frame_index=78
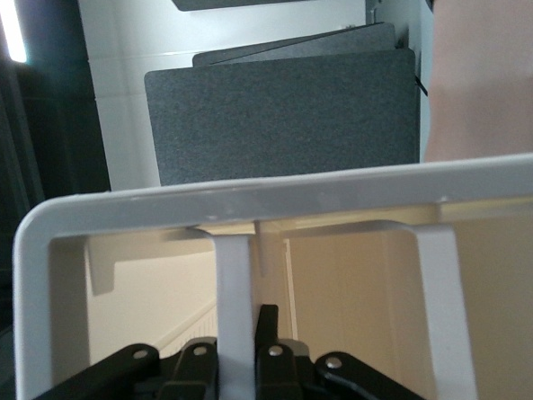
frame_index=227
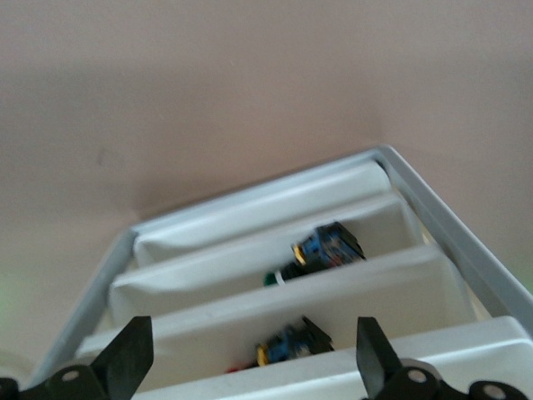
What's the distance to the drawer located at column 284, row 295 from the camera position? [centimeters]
22.0 cm.

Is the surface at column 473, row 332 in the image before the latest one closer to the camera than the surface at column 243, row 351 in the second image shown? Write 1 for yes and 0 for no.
1

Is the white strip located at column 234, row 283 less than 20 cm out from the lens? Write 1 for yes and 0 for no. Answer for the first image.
1

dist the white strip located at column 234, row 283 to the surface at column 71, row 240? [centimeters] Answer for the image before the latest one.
5.8 cm.

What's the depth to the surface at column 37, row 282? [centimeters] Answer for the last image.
42.6 cm.

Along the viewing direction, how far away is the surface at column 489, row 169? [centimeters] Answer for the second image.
34.3 cm.

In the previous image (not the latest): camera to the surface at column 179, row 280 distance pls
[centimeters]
23.7 cm.

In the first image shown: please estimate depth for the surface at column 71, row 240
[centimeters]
12.1 cm.

